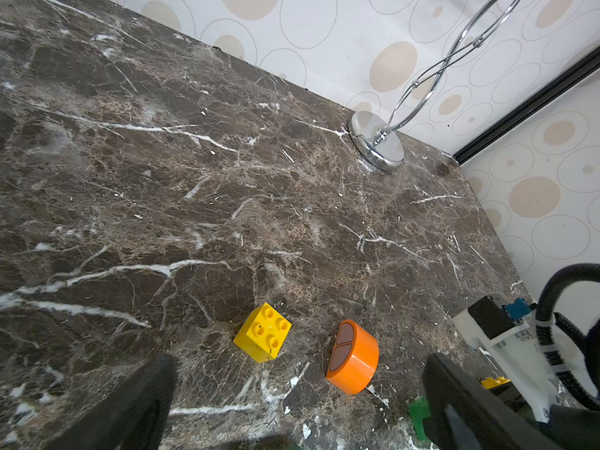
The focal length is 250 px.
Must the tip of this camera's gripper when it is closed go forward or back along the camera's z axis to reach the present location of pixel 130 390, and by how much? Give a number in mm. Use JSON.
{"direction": "back", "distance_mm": 22}

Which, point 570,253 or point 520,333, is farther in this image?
point 570,253

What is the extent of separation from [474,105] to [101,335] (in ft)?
2.918

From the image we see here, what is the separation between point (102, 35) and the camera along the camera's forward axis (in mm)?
315

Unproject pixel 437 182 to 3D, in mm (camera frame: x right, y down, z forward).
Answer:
(343, -99, 634)

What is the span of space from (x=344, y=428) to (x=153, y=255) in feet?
0.795

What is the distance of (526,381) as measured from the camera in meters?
0.219

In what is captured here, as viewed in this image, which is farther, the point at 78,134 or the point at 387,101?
the point at 387,101

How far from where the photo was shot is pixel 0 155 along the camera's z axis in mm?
206

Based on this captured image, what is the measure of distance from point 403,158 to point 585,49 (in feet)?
1.702

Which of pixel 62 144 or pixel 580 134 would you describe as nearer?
pixel 62 144

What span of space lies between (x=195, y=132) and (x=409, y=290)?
0.374 meters

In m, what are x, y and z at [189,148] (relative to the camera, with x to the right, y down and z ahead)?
(-0.135, -0.087, 0.304)

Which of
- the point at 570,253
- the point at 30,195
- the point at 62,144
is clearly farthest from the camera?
the point at 570,253

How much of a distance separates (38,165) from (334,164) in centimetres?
37.2

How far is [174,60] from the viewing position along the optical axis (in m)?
0.361

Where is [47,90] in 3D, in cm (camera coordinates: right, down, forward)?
(-25.4, -12.7, 25.0)

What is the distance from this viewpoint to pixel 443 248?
1.655ft

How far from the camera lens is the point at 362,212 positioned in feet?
1.385

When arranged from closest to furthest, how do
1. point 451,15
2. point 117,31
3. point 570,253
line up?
point 117,31 → point 451,15 → point 570,253

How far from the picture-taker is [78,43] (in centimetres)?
29.3

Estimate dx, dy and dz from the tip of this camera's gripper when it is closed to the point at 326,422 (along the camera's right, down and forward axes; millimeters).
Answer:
(27, 128, 147)

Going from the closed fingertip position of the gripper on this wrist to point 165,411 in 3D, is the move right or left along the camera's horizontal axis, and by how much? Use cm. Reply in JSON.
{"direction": "left", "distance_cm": 4.7}

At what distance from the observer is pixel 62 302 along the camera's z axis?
0.185 metres

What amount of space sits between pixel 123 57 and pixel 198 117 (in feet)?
0.367

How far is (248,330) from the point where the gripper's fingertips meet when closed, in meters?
0.123

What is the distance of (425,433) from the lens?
0.276 m
